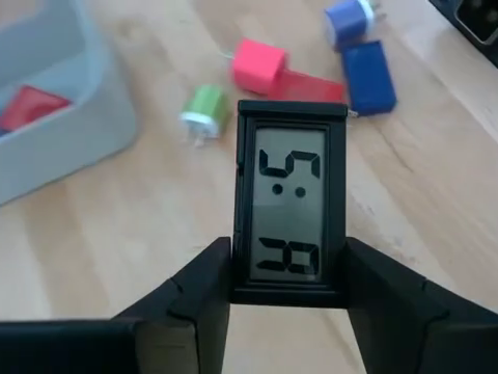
(1) If the blue block at (371, 94) is dragged toward the small black LCD clock at (288, 239), which side of the blue block at (371, 94) trails, left or right?
Solution: right
(2) To push the blue block at (371, 94) away from the red block at (258, 61), should I put my hand on the right or left side of the blue block at (371, 94), as seen from the camera?
Solution: left
(3) Relative to the small black LCD clock at (288, 239), does the blue block at (371, 94) belong to the background or the foreground of the shot?
Solution: the background
